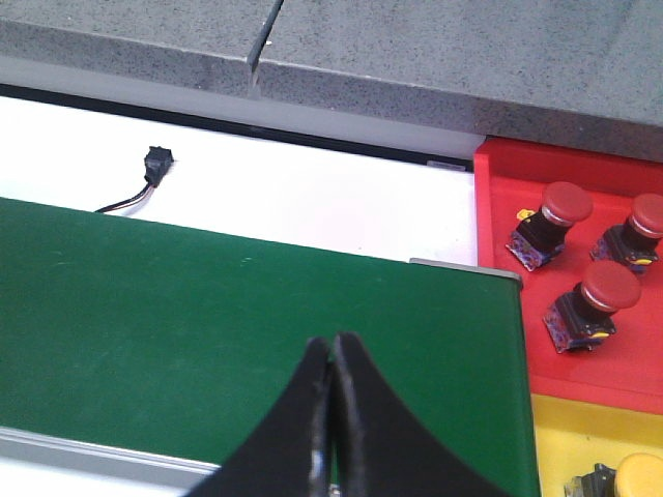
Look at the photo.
Q1. To put the red tray at (620, 375) at the image centre by sliding the object itself, should it move right or left? Return JSON.
A1. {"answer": "left"}

Q2. Before grasping, the arm should get the red tray at (620, 375) into the image centre. Should the camera yaw right or left? Return JSON.
A2. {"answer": "right"}

